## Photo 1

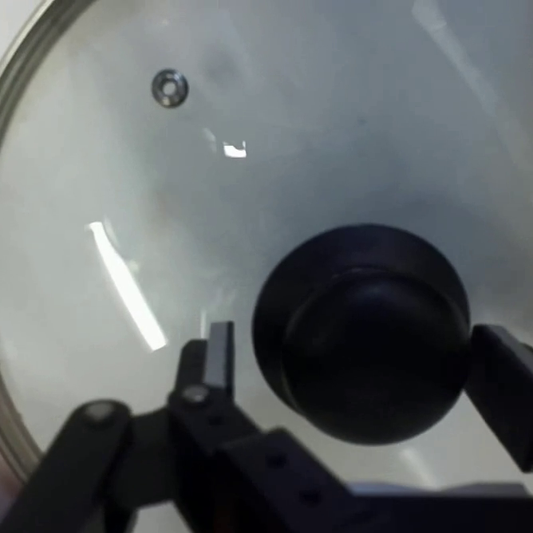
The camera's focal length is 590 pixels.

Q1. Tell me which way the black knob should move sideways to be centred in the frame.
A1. Left

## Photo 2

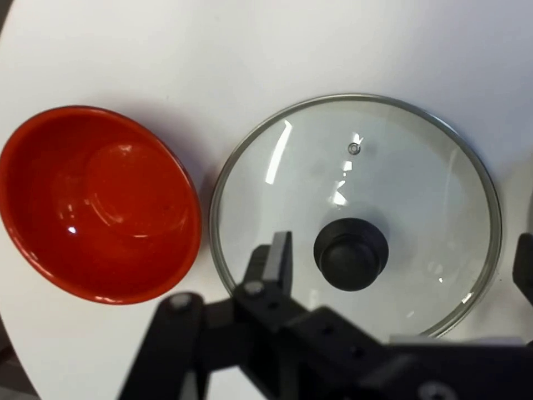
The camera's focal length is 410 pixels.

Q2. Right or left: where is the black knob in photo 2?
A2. Right

